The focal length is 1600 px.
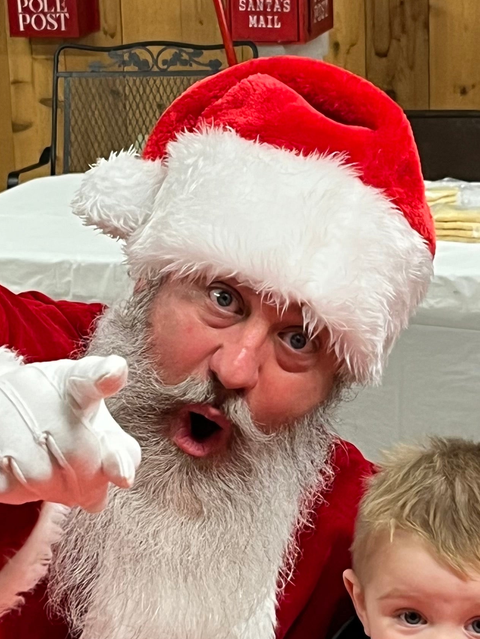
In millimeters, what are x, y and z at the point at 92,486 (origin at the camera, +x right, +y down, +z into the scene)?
(-101, 114, 1085)

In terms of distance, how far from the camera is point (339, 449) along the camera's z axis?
1668 mm

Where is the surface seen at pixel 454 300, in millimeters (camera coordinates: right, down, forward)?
(375, -34, 2795)

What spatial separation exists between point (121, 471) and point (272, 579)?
475mm

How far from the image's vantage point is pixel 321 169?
4.94 feet

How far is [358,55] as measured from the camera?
208 inches

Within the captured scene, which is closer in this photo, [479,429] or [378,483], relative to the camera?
[378,483]

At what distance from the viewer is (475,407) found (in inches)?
112

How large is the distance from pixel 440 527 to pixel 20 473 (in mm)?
470

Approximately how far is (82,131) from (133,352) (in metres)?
3.47

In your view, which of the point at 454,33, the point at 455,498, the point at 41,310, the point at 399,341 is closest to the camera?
the point at 455,498

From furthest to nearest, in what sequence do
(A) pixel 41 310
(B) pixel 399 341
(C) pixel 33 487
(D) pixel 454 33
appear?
(D) pixel 454 33, (B) pixel 399 341, (A) pixel 41 310, (C) pixel 33 487

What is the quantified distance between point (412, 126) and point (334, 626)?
2.40 metres

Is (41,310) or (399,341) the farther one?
(399,341)

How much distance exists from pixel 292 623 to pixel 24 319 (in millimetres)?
415

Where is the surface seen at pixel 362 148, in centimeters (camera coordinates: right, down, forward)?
(12, -16, 153)

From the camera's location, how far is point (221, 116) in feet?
5.13

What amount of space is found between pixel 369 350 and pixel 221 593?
0.26 metres

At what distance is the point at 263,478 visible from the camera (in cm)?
149

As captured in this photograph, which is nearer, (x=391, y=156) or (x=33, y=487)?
(x=33, y=487)

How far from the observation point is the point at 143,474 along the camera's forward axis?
148cm

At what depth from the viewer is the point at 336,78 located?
61.9 inches

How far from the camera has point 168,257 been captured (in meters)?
1.47
